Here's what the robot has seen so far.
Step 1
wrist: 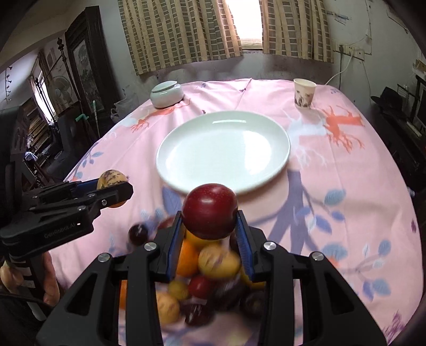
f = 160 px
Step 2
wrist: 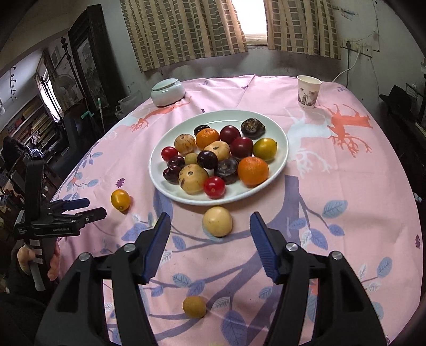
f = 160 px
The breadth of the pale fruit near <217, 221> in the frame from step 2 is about four centimetres.
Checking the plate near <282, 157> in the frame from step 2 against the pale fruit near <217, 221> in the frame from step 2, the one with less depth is the pale fruit.
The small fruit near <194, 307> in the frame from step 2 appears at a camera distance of thirteen centimetres.
